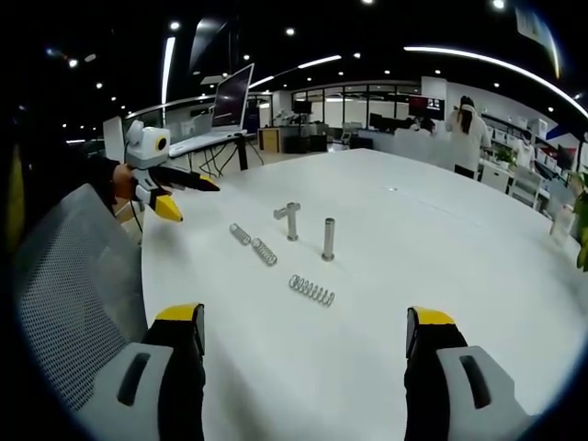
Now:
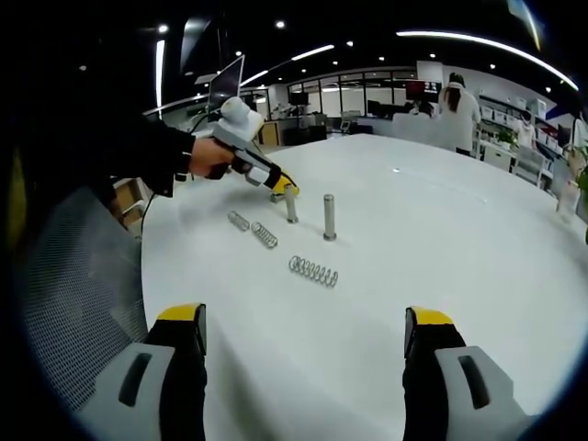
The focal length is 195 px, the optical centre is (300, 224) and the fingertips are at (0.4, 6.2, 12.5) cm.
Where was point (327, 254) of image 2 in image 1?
[325, 275]
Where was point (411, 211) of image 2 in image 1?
[407, 235]
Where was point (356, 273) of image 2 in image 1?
[353, 293]
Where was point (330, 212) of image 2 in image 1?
[330, 235]
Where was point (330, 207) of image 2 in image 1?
[330, 230]
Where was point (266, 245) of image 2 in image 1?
[266, 262]
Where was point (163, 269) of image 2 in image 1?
[164, 279]
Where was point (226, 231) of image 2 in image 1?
[227, 245]
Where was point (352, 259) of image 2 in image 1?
[349, 280]
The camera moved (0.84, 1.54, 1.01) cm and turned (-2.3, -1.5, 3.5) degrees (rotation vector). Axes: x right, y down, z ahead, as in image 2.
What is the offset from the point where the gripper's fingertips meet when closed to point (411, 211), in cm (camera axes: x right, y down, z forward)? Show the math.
Match in image 1: (407, 235)
Lens distortion: too large to triangulate
Depth by eye ≈ 28.1 cm
Right of the camera ≈ 18.0 cm
Down from the camera ≈ -2.1 cm
From the fingertips = (right, down, depth) − fingertips = (18.0, -2.1, 28.1) − (0.4, 6.2, 12.5) = (17.6, -8.3, 15.6) cm
Between the fingers? no
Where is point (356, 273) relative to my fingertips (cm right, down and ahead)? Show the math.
Match in image 1: (353, 293)
Lens distortion: small
Corrected for the turn = (353, 293) rotated by (2.3, 1.5, -3.5) degrees = (362, 281)
Parallax in y = 281 − 273 = 8 px, too small to triangulate
Depth by eye ≈ 19.2 cm
Right of the camera ≈ 5.8 cm
Down from the camera ≈ 5.1 cm
From the fingertips = (right, down, depth) − fingertips = (5.8, 5.1, 19.2) − (0.4, 6.2, 12.5) = (5.4, -1.1, 6.7) cm
Between the fingers? no
